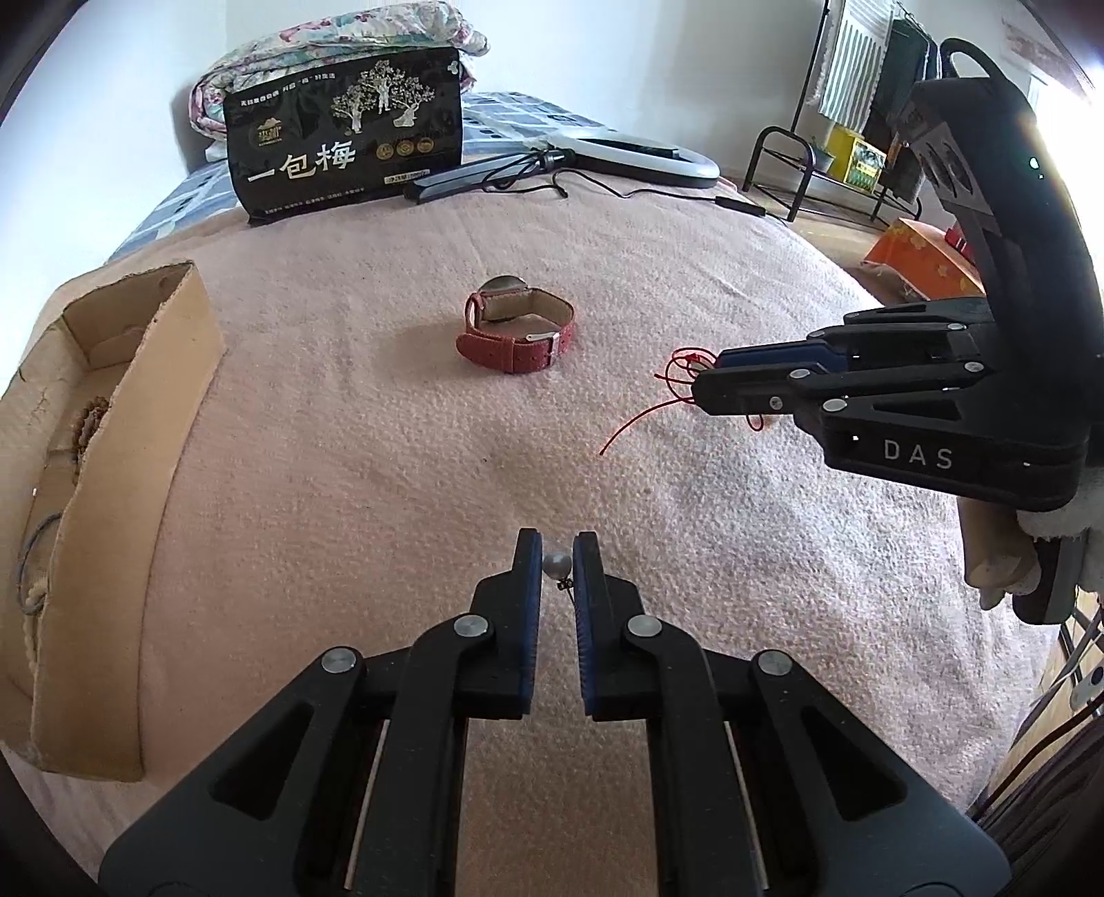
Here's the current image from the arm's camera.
1. In this image, is the red-strap watch narrower than 5 inches?
a. Yes b. No
a
